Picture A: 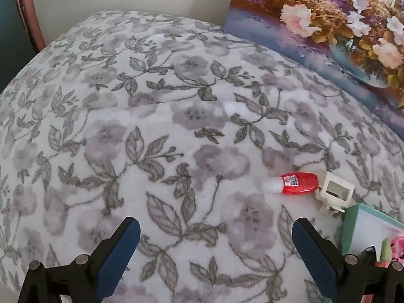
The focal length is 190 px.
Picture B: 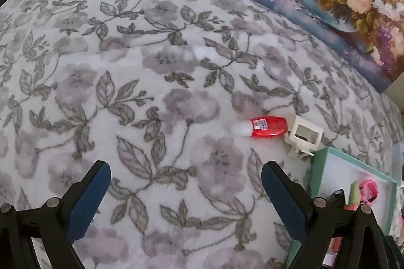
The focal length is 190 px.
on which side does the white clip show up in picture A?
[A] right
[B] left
A
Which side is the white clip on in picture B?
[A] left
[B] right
B
